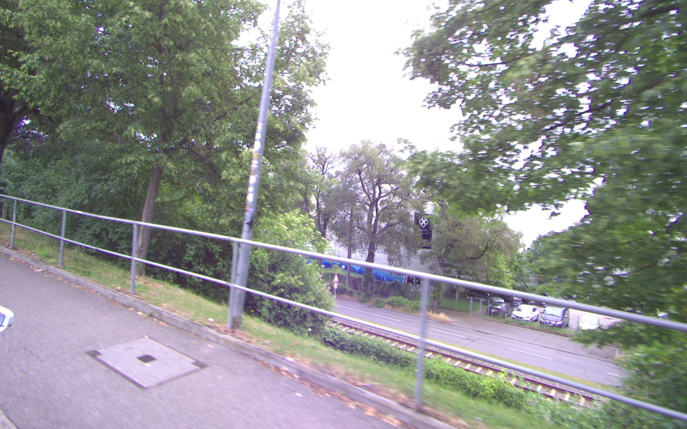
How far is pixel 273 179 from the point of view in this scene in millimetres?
6786

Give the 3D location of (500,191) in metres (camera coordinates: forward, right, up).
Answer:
(4.29, 1.88, 0.38)

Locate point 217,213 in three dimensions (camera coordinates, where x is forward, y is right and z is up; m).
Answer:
(6.49, -2.34, 0.19)

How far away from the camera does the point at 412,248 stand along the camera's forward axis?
41217mm

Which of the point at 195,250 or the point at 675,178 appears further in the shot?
the point at 195,250

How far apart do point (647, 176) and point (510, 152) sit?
208cm

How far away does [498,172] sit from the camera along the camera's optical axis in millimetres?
4782

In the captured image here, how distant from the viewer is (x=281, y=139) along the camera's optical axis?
21.4 feet

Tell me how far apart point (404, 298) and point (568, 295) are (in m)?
33.7

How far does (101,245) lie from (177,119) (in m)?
3.20

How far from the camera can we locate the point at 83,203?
291 inches

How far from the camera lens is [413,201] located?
33.6 metres

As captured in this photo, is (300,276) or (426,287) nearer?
(300,276)

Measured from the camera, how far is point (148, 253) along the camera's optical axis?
25.6ft

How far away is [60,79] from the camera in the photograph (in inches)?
237

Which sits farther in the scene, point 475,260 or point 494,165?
point 475,260

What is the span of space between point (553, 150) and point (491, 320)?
34.7m

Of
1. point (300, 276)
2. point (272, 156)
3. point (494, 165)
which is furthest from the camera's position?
point (300, 276)

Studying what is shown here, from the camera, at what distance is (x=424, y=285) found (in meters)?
43.6

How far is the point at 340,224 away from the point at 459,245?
495 inches

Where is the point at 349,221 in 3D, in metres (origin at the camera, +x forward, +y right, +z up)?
(38.55, 0.50, 0.31)

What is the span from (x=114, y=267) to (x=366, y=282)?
3327 cm

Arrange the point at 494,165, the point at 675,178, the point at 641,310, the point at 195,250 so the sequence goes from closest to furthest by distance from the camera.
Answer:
the point at 675,178 < the point at 641,310 < the point at 494,165 < the point at 195,250
